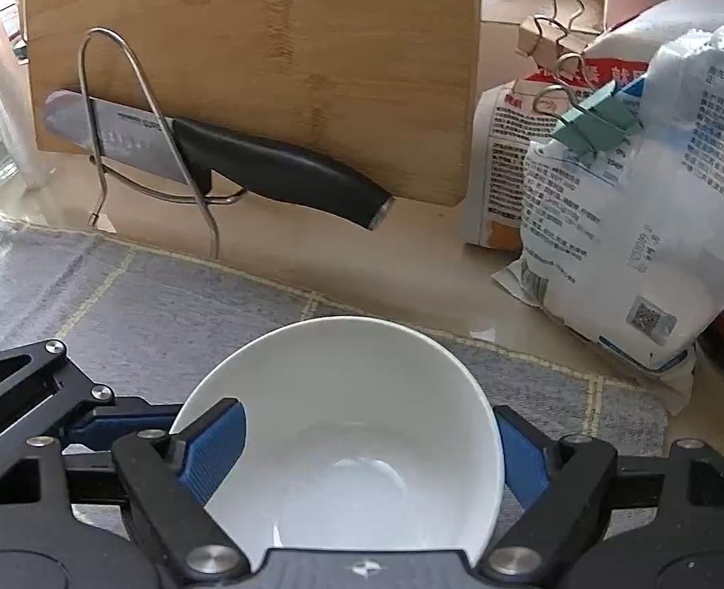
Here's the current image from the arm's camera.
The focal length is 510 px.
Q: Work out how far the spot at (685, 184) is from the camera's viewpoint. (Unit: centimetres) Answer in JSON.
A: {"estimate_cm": 15.5}
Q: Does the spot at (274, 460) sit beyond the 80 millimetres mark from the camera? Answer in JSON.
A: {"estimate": true}
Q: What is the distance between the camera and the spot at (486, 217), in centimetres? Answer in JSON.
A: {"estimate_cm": 26.6}
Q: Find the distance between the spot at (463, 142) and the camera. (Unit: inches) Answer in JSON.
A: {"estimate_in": 8.4}
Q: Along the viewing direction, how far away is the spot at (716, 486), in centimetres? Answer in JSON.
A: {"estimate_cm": 7.1}
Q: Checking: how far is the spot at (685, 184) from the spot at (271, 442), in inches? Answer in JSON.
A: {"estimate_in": 6.8}
